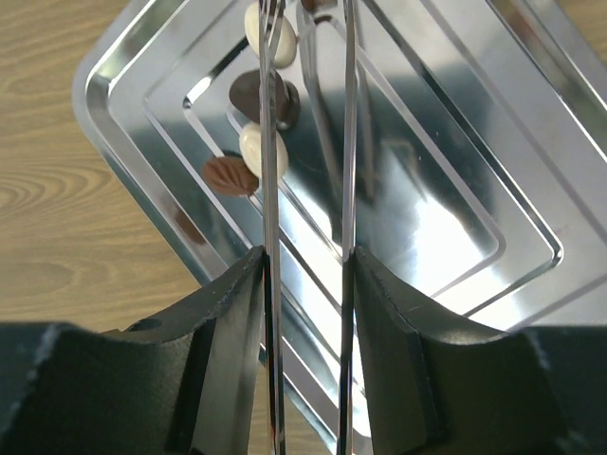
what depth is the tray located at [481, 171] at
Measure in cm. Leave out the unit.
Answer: 21.1
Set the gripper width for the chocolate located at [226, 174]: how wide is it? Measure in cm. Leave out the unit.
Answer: 3.3
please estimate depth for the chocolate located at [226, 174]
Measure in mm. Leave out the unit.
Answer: 231
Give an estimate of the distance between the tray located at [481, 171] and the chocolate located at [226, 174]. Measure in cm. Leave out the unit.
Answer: 15.1
